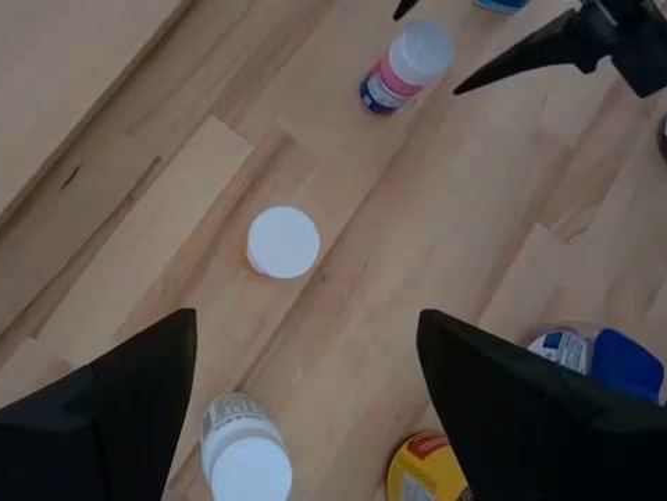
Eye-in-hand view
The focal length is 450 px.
Distance from the fingertips to the white cap at x=284, y=234: 17 cm.
